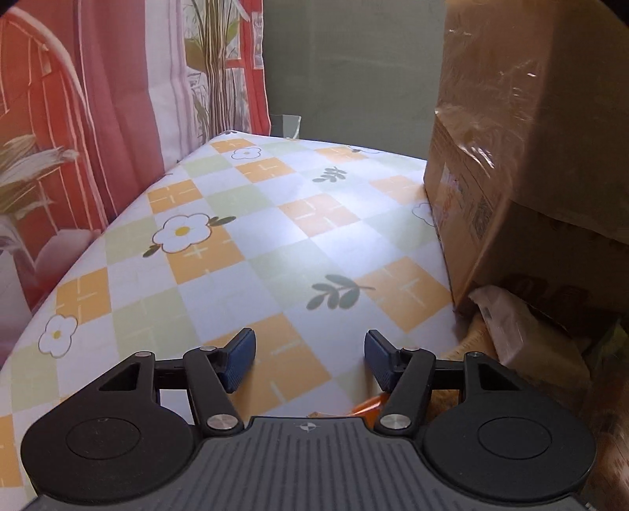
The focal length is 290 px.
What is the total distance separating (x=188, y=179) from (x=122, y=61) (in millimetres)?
179

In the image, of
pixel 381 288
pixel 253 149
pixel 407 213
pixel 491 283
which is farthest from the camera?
pixel 253 149

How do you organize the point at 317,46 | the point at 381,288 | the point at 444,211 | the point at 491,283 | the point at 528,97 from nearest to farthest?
the point at 528,97
the point at 491,283
the point at 381,288
the point at 444,211
the point at 317,46

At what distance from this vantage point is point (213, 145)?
0.40 metres

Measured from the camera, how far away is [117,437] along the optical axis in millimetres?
47

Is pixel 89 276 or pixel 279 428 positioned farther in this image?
pixel 89 276

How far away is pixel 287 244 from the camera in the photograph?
23.1 cm

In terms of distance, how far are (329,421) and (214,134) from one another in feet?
1.77

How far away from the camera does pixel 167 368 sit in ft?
0.29

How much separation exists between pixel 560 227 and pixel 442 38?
133.9 centimetres

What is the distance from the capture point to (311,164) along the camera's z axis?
34.5 centimetres

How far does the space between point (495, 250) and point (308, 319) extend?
0.384ft

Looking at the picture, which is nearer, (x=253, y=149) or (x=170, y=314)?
(x=170, y=314)

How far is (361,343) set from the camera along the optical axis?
0.17 metres

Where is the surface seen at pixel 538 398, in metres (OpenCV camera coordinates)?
(0.063, 0.036, 0.056)

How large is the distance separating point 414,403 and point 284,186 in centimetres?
26.7

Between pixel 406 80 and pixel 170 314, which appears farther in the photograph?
pixel 406 80

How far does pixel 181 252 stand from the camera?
0.22m

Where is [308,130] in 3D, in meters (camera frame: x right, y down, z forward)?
(0.001, -0.654, 1.309)

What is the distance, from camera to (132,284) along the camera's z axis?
194 millimetres

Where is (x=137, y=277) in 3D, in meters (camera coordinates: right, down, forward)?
(-0.132, 0.008, 0.200)

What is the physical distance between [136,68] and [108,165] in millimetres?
128

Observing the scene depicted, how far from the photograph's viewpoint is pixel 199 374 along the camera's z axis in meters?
0.08
